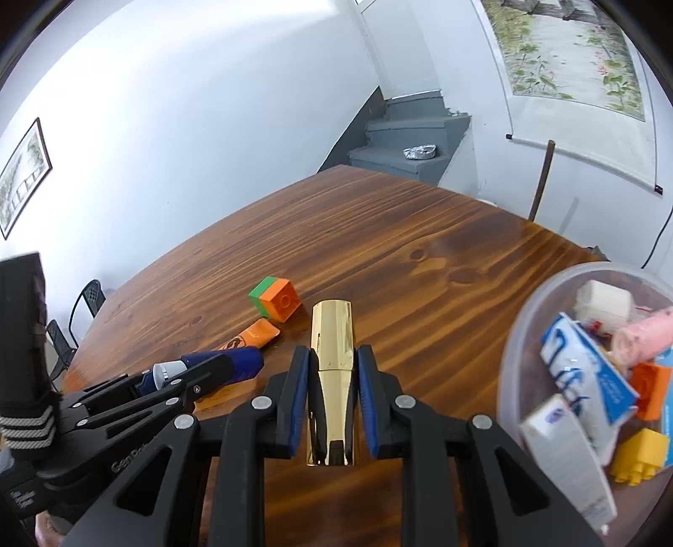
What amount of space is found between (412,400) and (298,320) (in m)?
0.181

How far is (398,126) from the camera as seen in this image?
1364 mm

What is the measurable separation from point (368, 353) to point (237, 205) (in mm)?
1863

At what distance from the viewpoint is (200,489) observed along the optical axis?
50 mm

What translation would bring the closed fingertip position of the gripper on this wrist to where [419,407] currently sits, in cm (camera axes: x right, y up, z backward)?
(2.7, -0.1, 5.6)

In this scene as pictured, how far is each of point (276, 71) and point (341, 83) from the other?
0.487m

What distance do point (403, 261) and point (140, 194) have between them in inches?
75.88

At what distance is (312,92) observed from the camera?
146.1 cm

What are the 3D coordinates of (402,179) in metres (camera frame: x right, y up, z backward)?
(0.143, 0.216, -0.474)

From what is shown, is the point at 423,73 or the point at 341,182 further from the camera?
the point at 423,73

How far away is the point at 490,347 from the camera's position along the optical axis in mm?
156

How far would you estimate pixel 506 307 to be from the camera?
0.571 feet

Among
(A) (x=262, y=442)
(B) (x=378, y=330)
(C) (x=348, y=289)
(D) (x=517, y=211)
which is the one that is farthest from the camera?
(D) (x=517, y=211)

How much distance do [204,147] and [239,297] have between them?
164.3cm

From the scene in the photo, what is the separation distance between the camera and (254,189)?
1711 mm

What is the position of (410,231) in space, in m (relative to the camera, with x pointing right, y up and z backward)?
(0.099, 0.071, -0.308)

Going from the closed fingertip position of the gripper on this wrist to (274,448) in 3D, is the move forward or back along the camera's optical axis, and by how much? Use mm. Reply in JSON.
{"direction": "back", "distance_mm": 65}

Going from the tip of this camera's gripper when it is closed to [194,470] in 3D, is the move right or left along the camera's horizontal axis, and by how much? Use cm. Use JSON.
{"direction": "left", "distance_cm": 4.0}

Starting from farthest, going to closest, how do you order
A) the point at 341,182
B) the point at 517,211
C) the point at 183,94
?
the point at 183,94
the point at 517,211
the point at 341,182

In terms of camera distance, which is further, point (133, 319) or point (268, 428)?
point (133, 319)

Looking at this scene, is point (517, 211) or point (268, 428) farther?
point (517, 211)

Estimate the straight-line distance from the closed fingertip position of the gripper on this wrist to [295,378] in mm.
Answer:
40

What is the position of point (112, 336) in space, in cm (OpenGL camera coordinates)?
(-46.4, -10.3, -39.6)

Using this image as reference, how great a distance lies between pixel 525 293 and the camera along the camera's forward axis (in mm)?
175

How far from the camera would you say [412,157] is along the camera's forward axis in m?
1.174

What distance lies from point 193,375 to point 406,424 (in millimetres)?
119

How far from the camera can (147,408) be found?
0.090 m
